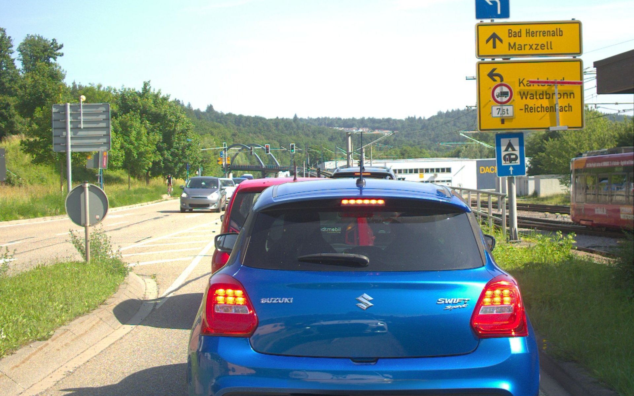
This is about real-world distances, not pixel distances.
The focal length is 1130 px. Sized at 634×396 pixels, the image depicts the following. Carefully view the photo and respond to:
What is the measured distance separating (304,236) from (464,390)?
1.61 metres

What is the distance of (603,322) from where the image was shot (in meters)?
9.94

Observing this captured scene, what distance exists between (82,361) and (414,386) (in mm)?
4729

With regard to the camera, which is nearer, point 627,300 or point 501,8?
point 627,300

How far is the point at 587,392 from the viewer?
24.7 ft

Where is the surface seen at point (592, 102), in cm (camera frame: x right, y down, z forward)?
(468, -153, 1910)

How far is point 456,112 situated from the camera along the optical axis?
19326mm

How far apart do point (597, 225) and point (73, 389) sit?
4446 centimetres

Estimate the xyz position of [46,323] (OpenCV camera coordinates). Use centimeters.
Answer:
(-239, 115, 1009)

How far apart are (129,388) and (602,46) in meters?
13.0

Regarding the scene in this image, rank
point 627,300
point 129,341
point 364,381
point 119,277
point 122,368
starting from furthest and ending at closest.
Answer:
point 119,277 → point 627,300 → point 129,341 → point 122,368 → point 364,381

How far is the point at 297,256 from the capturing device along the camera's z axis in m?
6.48

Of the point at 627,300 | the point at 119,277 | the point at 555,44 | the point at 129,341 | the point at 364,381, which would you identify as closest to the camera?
the point at 364,381

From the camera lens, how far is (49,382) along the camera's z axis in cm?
837

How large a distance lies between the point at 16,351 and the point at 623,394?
4517mm

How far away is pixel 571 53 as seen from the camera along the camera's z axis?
19.1 metres

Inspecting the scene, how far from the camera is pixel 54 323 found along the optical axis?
10.1 metres

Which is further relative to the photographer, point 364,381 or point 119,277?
point 119,277

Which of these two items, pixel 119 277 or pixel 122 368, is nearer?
pixel 122 368

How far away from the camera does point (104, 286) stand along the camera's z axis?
13054mm

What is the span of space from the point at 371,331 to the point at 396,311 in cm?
15

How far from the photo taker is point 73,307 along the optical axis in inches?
438

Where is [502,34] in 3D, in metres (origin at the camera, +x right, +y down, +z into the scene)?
(3.18, -2.69, 19.15)
